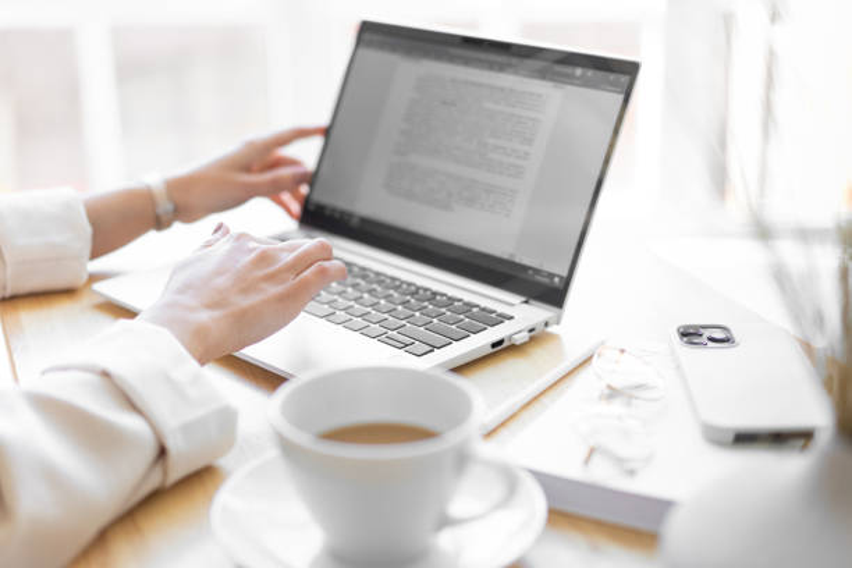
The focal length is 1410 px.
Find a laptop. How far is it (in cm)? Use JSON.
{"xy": [444, 201], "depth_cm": 129.4}
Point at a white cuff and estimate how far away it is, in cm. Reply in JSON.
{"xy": [163, 393], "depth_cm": 92.2}
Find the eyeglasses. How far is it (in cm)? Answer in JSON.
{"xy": [624, 405], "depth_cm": 97.9}
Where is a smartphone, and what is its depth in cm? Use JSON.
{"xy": [749, 383], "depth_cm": 97.2}
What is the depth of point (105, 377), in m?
0.925
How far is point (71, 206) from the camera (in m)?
1.334
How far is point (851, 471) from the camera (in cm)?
76.5
